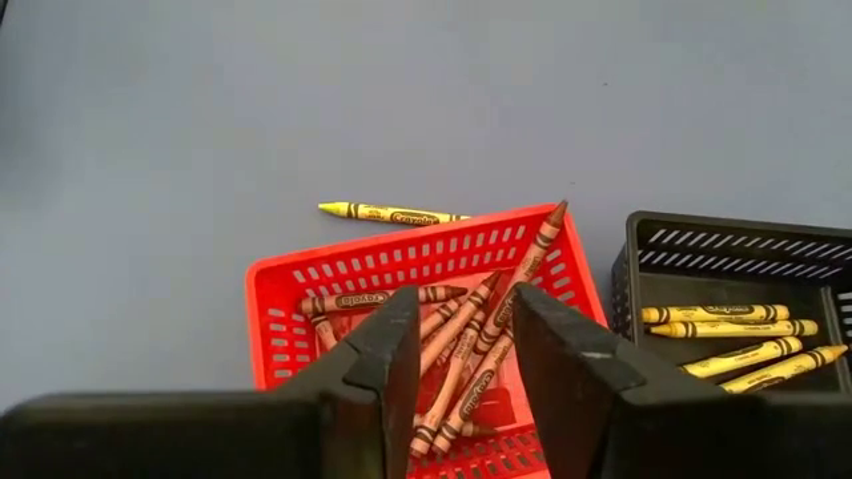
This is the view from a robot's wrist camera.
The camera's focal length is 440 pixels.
- Would a gripper moving from the orange crayon seen at (551, 226) to the yellow crayon seen at (812, 359) need to go rightward in the frame?
- yes
- In a mirror-image copy of this photo, is the yellow crayon seen at (812, 359) to the right or left of the orange crayon seen at (551, 226)?
- left
- In image coordinates where y increases downward, which object has the smaller y value: the yellow crayon seen at (812, 359) or the orange crayon seen at (551, 226)?
- the orange crayon
